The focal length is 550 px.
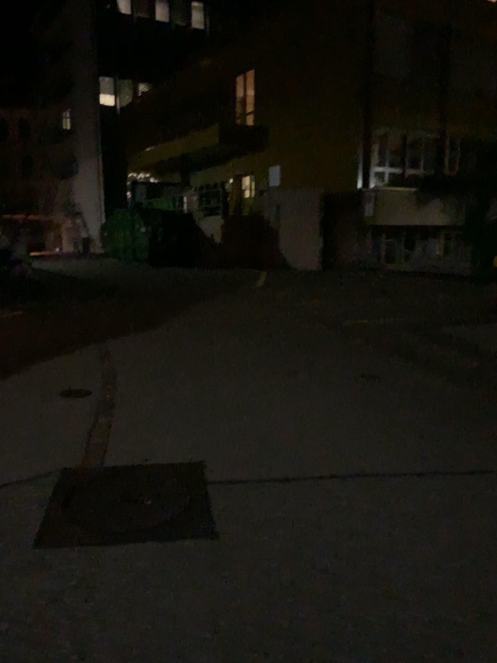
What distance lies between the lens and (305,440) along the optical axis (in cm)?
385

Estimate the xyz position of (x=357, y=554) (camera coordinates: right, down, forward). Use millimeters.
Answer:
(498, 1043, 2514)

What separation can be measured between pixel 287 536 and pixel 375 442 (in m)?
1.39

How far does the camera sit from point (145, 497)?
9.77 ft

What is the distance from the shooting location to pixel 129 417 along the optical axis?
4137 mm

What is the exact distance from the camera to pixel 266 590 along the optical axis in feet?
7.38

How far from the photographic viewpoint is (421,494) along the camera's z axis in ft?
10.2

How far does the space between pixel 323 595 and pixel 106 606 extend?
85 centimetres

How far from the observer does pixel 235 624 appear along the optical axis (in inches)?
80.4

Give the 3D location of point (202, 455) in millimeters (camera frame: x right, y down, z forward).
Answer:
(-292, 845, 3559)

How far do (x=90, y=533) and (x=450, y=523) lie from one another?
5.84ft

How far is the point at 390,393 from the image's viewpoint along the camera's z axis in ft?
15.6

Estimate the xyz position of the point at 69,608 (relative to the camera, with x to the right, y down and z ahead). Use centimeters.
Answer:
(-68, 108, 211)

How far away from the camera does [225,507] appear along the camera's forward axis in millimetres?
2898

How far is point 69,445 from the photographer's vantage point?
12.0 ft

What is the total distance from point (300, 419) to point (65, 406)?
5.97ft
